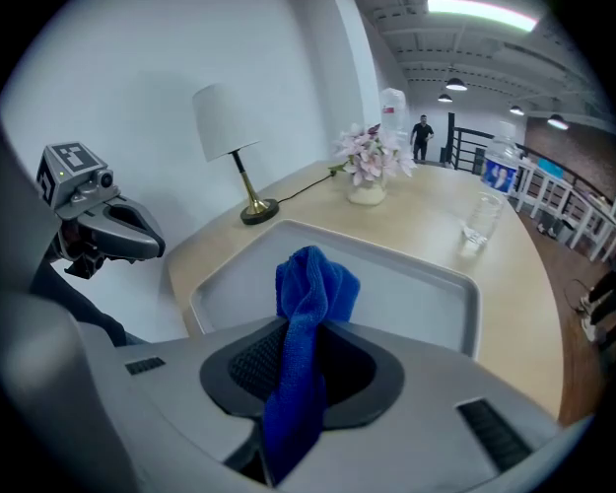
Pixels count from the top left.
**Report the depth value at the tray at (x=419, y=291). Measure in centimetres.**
It's about 17.0 centimetres away.

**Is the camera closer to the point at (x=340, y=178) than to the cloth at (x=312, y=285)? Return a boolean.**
False

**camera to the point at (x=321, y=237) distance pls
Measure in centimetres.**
29.3 centimetres, roughly.

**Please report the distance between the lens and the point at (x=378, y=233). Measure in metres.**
Depth: 0.291 metres.

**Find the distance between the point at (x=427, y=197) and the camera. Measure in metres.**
Depth: 0.355 metres.

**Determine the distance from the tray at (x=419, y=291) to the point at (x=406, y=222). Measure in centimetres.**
Somewhere around 18.6 centimetres.

